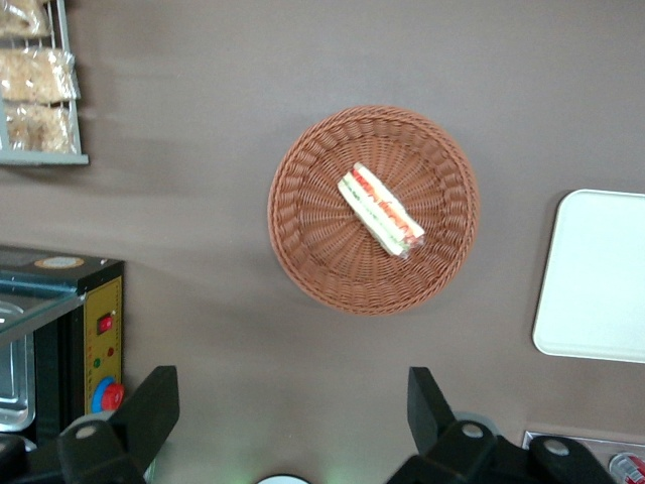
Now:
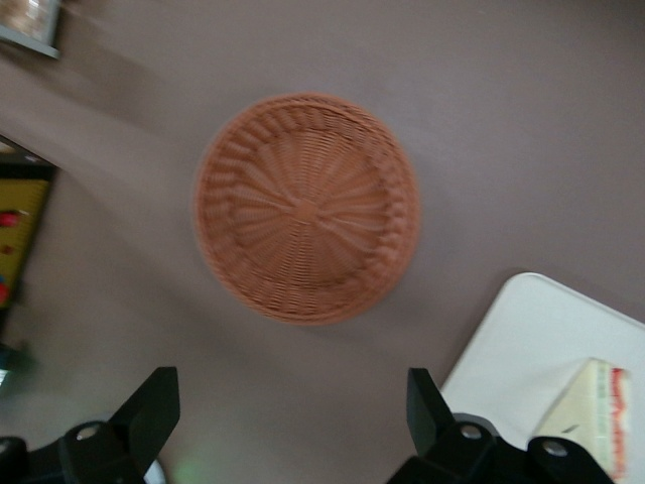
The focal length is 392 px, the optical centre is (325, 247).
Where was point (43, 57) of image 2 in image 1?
[74, 167]
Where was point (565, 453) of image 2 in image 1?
on the gripper
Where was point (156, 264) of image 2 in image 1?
[247, 311]
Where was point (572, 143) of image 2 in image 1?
[572, 71]
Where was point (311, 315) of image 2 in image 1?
[411, 298]
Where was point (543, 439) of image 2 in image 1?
on the gripper
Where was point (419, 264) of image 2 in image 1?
[480, 220]
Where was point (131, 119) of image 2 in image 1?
[178, 191]
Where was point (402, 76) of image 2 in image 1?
[410, 66]
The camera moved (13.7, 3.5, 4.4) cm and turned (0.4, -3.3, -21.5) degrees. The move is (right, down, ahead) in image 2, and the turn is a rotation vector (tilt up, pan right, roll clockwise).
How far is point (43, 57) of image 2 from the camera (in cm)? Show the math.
Match in image 1: (74, 167)
Lens distortion: small
Without the rotation = (74, 167) rotated by (-0.4, 3.3, 21.5) degrees = (149, 93)
Shift in x = 149 - 43 = 106 px
Pixels from centre = 149 - 325 = -176 px
Depth = (focal length * move right - pixels from centre * move ahead) / shift = (392 * 13.7 - (-176) * 4.4) / 106 = (5370.4 - (-774.4)) / 106 = 6144.8 / 106 = 58.0 cm
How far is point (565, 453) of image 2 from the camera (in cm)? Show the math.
Match in image 1: it moves with the camera, so can't triangulate
Depth by eye ≈ 9.2 cm
